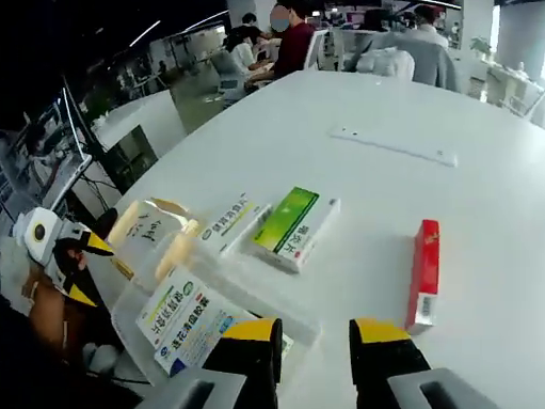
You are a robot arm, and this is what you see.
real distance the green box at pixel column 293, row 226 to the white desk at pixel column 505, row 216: 38.1 cm.
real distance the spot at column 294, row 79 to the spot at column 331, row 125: 52.1 cm.
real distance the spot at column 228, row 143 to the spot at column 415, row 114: 52.6 cm.
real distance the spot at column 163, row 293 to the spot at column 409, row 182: 43.3 cm.
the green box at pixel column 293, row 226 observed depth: 30.3 cm.
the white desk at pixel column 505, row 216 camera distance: 23.9 cm.
